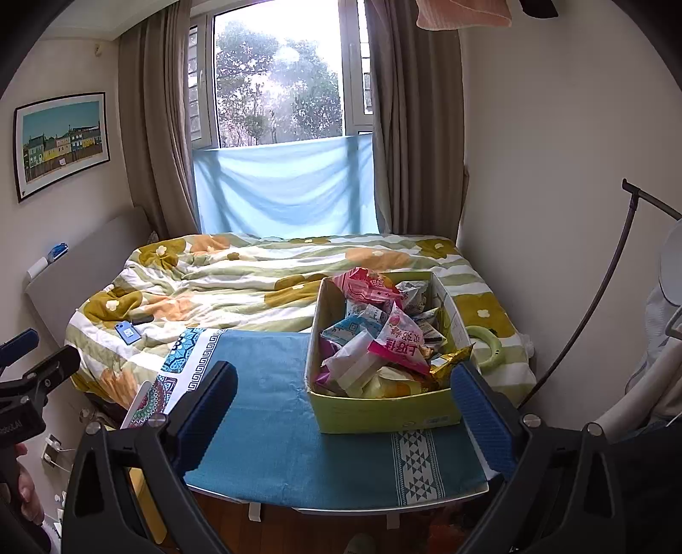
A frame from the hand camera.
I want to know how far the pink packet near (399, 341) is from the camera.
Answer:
Around 359 mm
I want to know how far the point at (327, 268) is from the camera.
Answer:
Around 1142 mm
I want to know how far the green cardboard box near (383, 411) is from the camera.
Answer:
Around 323 mm
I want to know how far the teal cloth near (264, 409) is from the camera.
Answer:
Around 425 mm
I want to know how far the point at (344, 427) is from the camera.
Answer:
Around 358 mm
